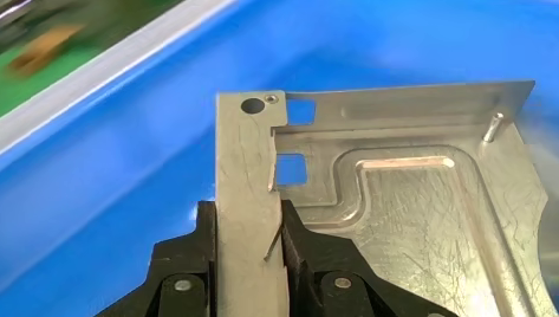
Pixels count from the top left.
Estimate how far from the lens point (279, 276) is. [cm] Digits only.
15.0
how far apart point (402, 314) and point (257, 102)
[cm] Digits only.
10.6
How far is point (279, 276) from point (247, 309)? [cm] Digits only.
1.4
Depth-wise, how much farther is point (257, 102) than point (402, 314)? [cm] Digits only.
8.3
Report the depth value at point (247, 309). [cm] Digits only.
14.2
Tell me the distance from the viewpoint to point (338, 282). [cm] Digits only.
12.2
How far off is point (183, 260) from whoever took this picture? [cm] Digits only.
12.9
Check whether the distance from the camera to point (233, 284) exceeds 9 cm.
yep
